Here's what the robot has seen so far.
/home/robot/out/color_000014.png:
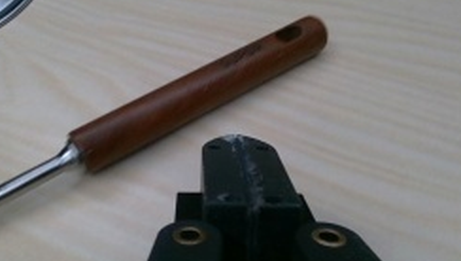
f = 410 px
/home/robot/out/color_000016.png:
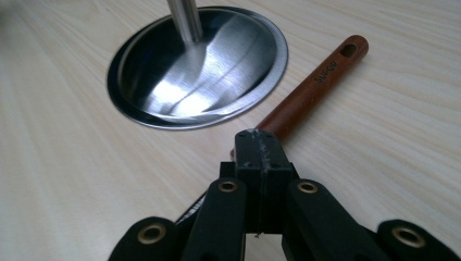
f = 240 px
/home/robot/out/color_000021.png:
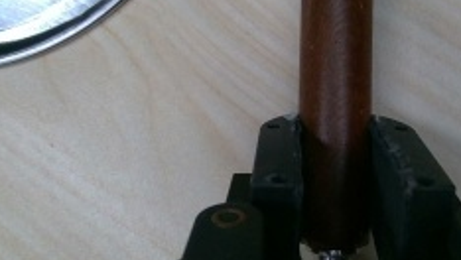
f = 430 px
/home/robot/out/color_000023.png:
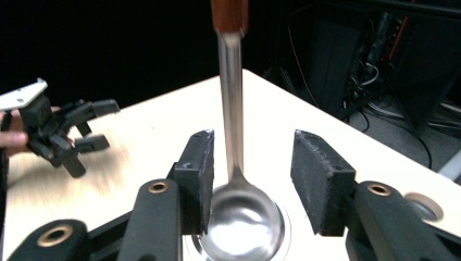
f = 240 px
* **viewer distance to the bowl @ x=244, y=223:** 0.33 metres.
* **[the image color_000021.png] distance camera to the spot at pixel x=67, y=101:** 0.13 metres.
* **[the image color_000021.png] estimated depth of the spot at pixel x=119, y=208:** 0.12 metres.
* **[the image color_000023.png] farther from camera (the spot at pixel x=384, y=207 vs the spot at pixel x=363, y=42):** The spot at pixel x=363, y=42.
